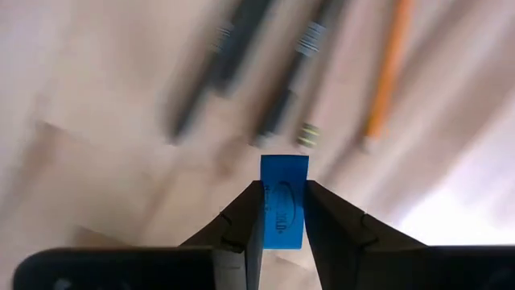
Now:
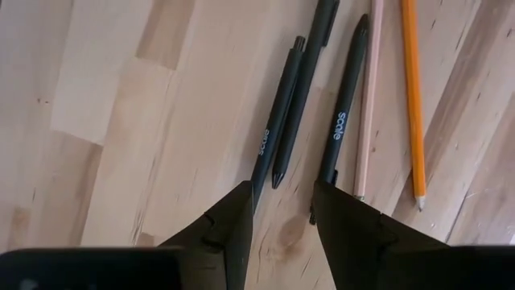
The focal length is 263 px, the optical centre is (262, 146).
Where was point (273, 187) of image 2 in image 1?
[221, 96]
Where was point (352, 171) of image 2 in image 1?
[311, 98]
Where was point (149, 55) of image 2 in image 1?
out of view
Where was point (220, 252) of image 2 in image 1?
on the gripper
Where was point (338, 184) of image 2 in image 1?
[292, 110]
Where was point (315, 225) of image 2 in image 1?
[257, 149]
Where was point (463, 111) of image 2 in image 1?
[434, 61]
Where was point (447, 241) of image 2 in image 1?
[377, 186]
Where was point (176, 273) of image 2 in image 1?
on the gripper
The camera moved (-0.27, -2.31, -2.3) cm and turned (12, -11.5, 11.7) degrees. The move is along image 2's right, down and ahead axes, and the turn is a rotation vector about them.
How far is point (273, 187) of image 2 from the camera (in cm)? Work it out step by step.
Same point in image 1: (221, 96)
Lens distortion: small
Corrected for the turn = (221, 96) rotated by (-12, 11.5, -11.7) degrees = (271, 155)
Parallax in y = 155 − 187 = -32 px
Pixels from centre = 155 − 146 = 9 px
Depth = (focal length × move down − pixels from centre × move ahead) / parallax = (263 × (-2.31) − 9 × (-2.3)) / (-32) = (-607.53 − (-20.7)) / (-32) = -586.83 / (-32) = 18.3 cm
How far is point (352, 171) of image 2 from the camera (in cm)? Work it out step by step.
Same point in image 1: (311, 98)
Lens distortion: small
Corrected for the turn = (311, 98) rotated by (-12, 11.5, -11.7) degrees = (361, 138)
Parallax in y = 138 − 171 = -33 px
Pixels from centre = 138 − 146 = -8 px
Depth = (focal length × move down − pixels from centre × move ahead) / parallax = (263 × (-2.31) − (-8) × (-2.3)) / (-33) = (-607.53 − 18.4) / (-33) = -625.93 / (-33) = 19.0 cm
